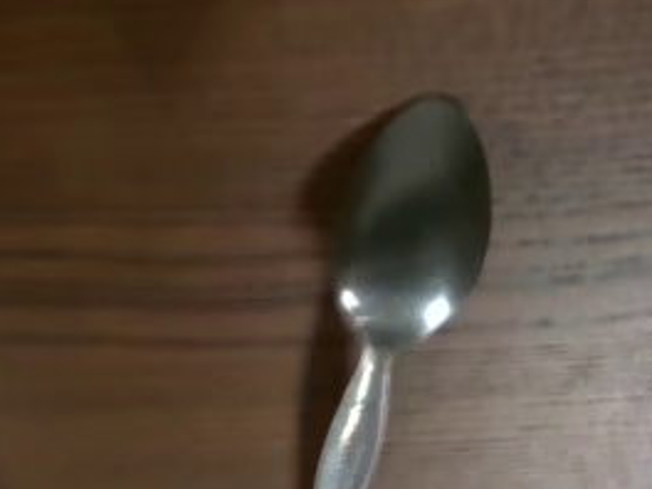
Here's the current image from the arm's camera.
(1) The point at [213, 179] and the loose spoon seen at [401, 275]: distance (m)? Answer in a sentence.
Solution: Measured in 3D, the distance from the point at [213, 179] to the loose spoon seen at [401, 275] is 0.040 meters.
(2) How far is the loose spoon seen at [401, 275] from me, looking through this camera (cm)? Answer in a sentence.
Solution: The distance between the lens and the loose spoon seen at [401, 275] is 15.3 centimeters.
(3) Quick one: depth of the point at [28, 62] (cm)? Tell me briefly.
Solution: The point at [28, 62] sits 14.4 centimeters from the camera.
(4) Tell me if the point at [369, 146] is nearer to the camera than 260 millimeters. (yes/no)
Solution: Yes.
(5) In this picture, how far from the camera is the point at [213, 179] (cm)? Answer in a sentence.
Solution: The estimated depth of the point at [213, 179] from the camera is 15.5 centimeters.
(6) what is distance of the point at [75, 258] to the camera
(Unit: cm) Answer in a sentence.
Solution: In camera coordinates, the point at [75, 258] has a depth of 16.1 centimeters.
